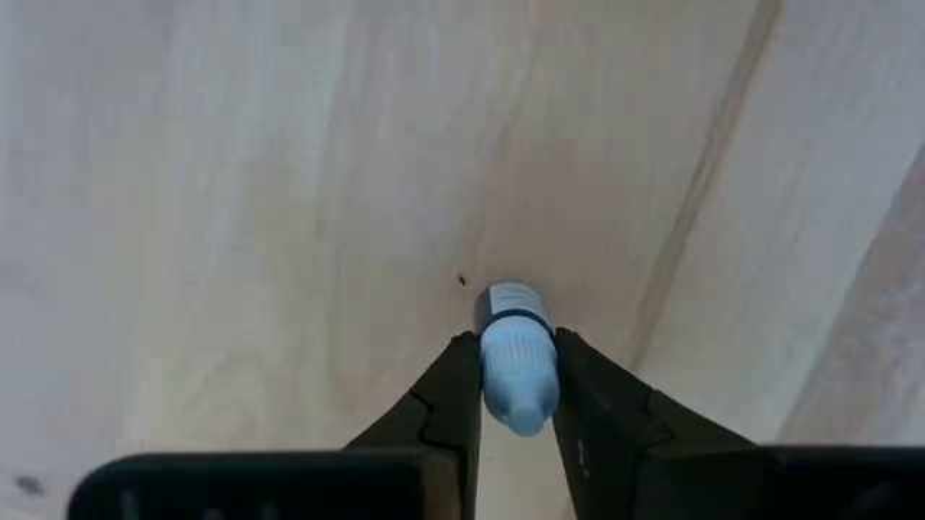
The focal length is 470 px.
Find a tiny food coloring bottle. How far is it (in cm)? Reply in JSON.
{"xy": [516, 379], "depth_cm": 8.5}
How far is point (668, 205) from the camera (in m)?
0.12
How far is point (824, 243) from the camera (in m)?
0.11
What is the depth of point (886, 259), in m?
0.11
